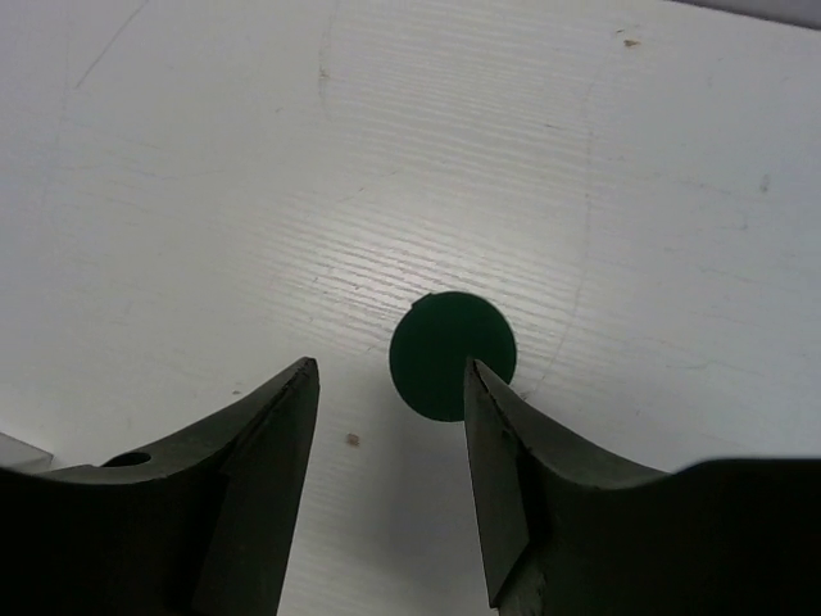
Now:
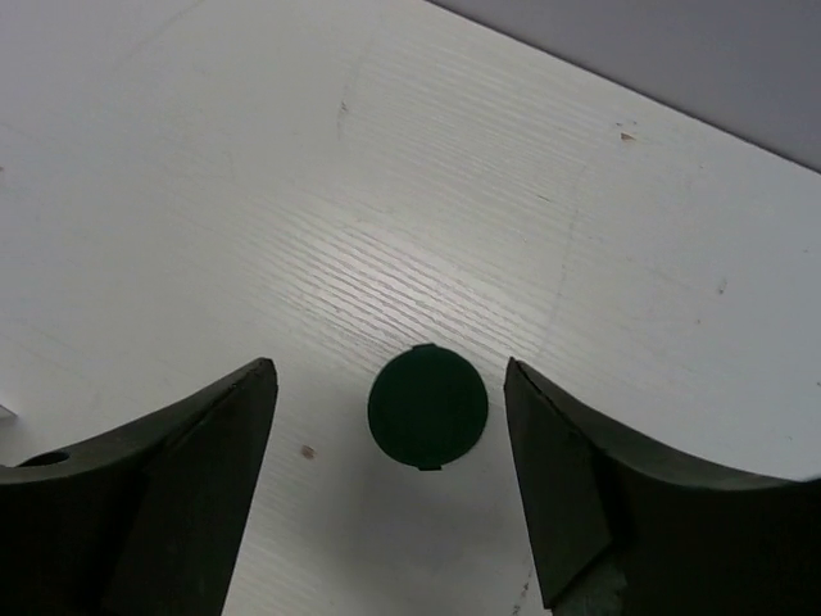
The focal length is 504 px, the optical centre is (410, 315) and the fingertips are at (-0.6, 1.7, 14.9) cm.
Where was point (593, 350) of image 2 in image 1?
[636, 280]
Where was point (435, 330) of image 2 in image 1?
[463, 288]
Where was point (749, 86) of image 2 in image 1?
out of view
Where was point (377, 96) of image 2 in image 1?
[356, 55]
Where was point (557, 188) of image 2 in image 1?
[565, 113]
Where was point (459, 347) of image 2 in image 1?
[491, 301]
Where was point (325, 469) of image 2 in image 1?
[369, 455]
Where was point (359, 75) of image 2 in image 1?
[333, 36]
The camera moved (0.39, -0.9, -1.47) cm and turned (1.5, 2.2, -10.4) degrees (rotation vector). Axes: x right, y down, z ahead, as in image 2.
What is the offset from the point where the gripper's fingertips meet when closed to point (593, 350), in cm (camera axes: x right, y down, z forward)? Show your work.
Same point in image 1: (636, 280)
Lens distortion: small
Corrected for the turn = (636, 280) rotated by (-1.5, -2.2, 10.4) degrees = (615, 333)
Parallax in x = 615 - 593 = 22 px
Pixels from centre = 615 - 410 = 205 px
Depth = (focal length * move right - pixels from centre * move ahead) / parallax = (504 * 0.39 - 205 * (-1.47)) / 22 = (196.56 - (-301.35)) / 22 = 497.91 / 22 = 22.6 cm
Right of the camera = (x - centre x) * depth / focal length = (593 - 410) * 22.6 / 504 = 8.2 cm
Down from the camera = (y - centre y) * depth / focal length = (350 - 315) * 22.6 / 504 = 1.6 cm
Offset = (right, down, depth) - fingertips = (8.2, 1.6, 22.6) - (-0.6, 1.7, 14.9) = (8.8, -0.1, 7.7) cm
If I closed now, would that point be between the fingertips? no
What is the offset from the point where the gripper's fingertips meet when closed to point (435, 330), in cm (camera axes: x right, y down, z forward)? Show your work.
Same point in image 1: (463, 288)
Lens distortion: small
Corrected for the turn = (463, 288) rotated by (-1.5, -2.2, 10.4) degrees = (446, 309)
Parallax in y = 309 - 330 = -21 px
Pixels from centre = 309 - 315 = -6 px
Depth = (focal length * move down - pixels from centre * move ahead) / parallax = (504 * (-0.9) - (-6) * (-1.47)) / (-21) = (-453.6 - 8.82) / (-21) = -462.42 / (-21) = 22.0 cm
Right of the camera = (x - centre x) * depth / focal length = (435 - 410) * 22.0 / 504 = 1.1 cm
Down from the camera = (y - centre y) * depth / focal length = (330 - 315) * 22.0 / 504 = 0.7 cm
Offset = (right, down, depth) - fingertips = (1.1, 0.7, 22.0) - (-0.6, 1.7, 14.9) = (1.7, -1.0, 7.1) cm
If I closed now, would that point be between the fingertips? no
